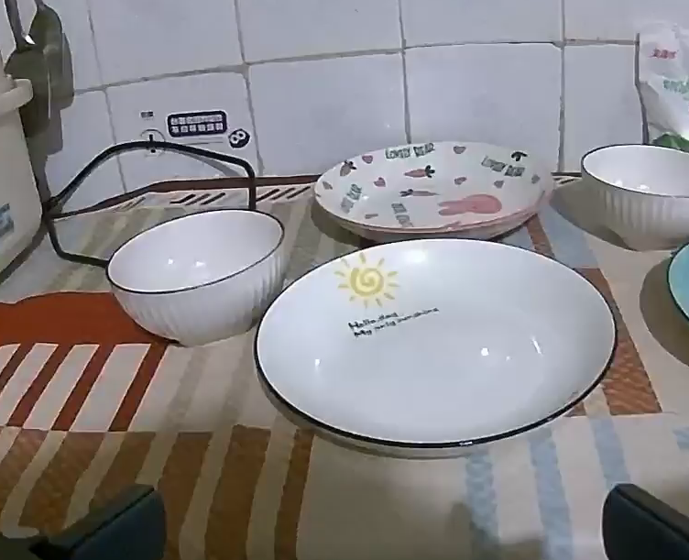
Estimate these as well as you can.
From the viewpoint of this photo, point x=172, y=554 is 0.299 m away.
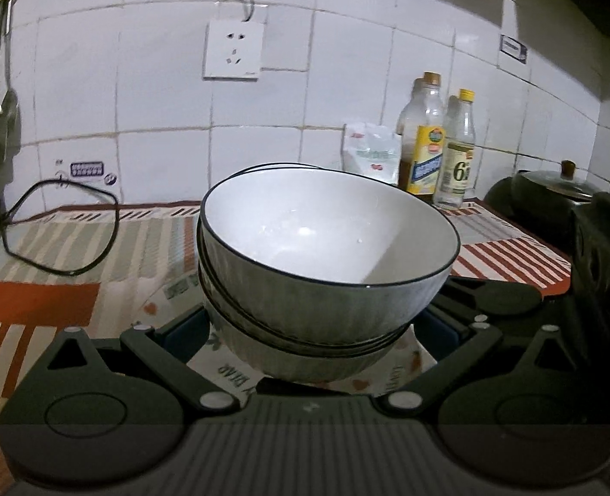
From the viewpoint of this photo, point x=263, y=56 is 0.431 m away.
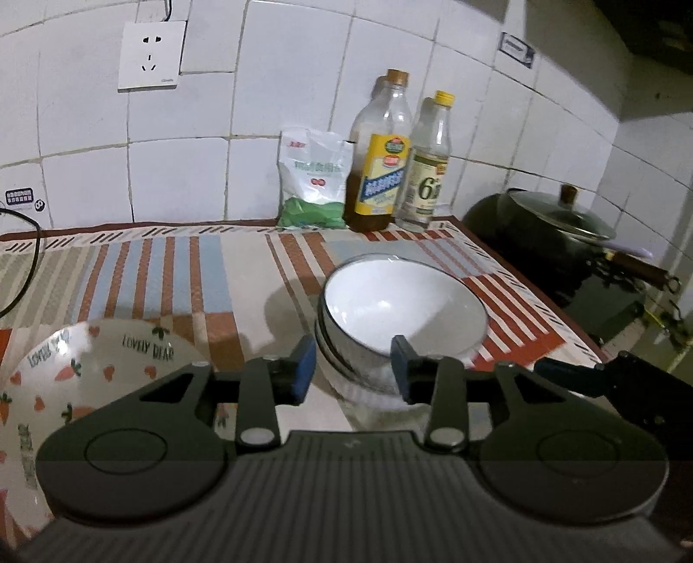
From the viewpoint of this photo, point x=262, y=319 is 0.318 m away.
